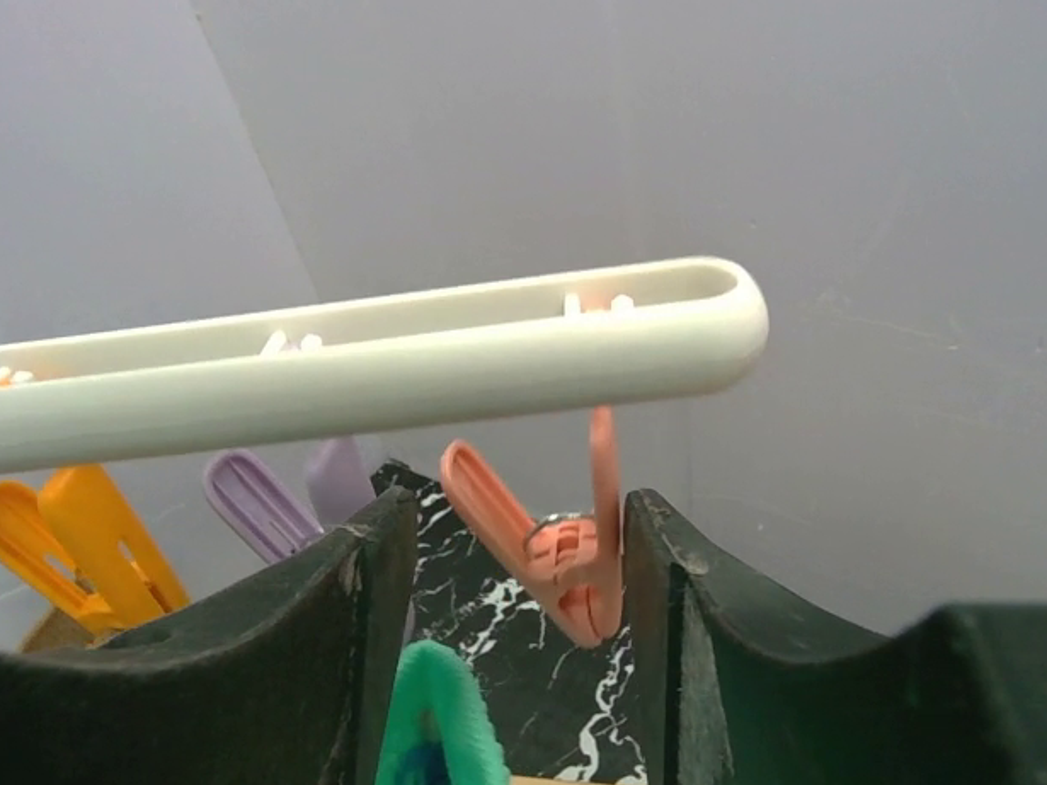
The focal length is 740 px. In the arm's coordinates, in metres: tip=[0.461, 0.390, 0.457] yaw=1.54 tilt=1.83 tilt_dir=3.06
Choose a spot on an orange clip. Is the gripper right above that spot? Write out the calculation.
Orange clip: at (560, 554)
Going straight down, the gripper lands at: (515, 503)
Gap right in the image ≈ 0.007 m
Gap up in the image ≈ -0.008 m
Image right, in the arm's axes = (cos(yaw), sin(yaw)) = (cos(1.54), sin(1.54)) = (0.031, 1.000)
Image up, in the arm's axes = (-sin(yaw), cos(yaw)) = (-1.000, 0.031)
Move = gap right × image right + gap up × image up = 0.007 × (0.031, 1.000) + (-0.008) × (-1.000, 0.031) = (0.008, 0.007) m
Target = tip + move = (0.461, 0.390) + (0.008, 0.007) = (0.469, 0.397) m
Length of the move = √(0.008² + 0.007²) = 0.011 m
Lined up (within 0.02 m)? 0.011 < 0.02, so yes
